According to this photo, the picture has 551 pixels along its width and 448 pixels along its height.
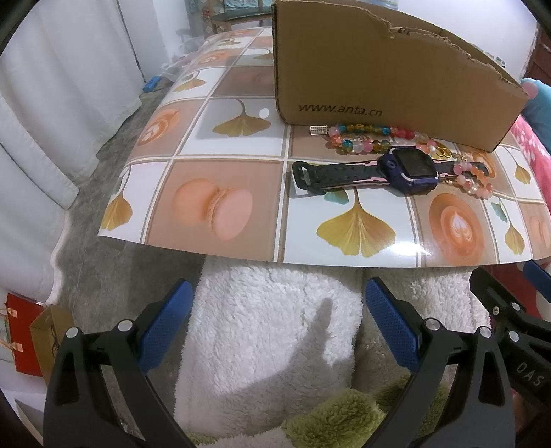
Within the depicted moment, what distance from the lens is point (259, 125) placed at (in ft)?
0.72

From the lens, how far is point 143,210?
17.9cm

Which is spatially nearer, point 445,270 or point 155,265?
point 445,270

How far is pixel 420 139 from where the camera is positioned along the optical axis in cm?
19.8

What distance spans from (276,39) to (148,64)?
5.603 feet

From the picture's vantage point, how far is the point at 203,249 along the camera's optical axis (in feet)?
0.53

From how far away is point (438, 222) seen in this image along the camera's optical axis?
15.8cm

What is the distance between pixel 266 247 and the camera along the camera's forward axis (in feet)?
0.52

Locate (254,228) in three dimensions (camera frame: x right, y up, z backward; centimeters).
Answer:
(-1.6, -0.3, -16.6)

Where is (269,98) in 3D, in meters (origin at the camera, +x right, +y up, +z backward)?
(-0.008, 0.158, -0.243)

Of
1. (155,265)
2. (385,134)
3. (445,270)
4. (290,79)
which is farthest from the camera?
(155,265)

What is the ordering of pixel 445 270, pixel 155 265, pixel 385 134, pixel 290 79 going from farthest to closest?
1. pixel 155 265
2. pixel 385 134
3. pixel 290 79
4. pixel 445 270

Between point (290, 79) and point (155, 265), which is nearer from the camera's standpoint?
point (290, 79)

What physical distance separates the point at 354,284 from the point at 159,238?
165mm

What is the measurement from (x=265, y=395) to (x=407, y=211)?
19.1 centimetres

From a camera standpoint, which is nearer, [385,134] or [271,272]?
[271,272]

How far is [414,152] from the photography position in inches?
6.80

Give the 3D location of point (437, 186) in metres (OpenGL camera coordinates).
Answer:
(0.165, 0.038, -0.175)

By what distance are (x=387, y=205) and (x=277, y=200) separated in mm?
94

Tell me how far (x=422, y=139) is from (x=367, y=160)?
0.09 meters

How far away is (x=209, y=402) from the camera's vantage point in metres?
0.13

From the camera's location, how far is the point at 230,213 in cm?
17.3

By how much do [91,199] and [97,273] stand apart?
0.41 m
